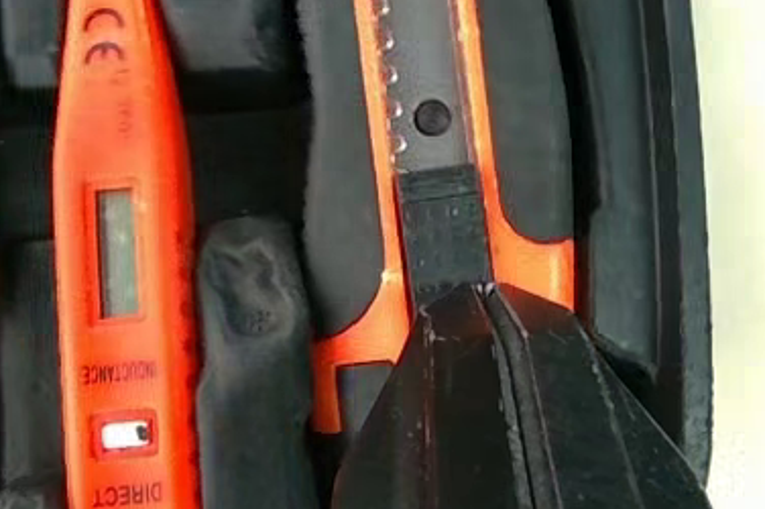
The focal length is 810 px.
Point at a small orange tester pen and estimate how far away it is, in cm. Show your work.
Pixel: (123, 196)
Endpoints: (54, 198), (190, 192)
Size in the image = √((190 - 54)² + (198 - 192)²) = 136 px
True size ≈ 1.7 cm
Depth = focal length · true size / size in the image = 810 · 1.7 / 136 = 10.1 cm
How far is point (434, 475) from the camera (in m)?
0.063
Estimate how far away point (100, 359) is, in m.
0.101
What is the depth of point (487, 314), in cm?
9.5
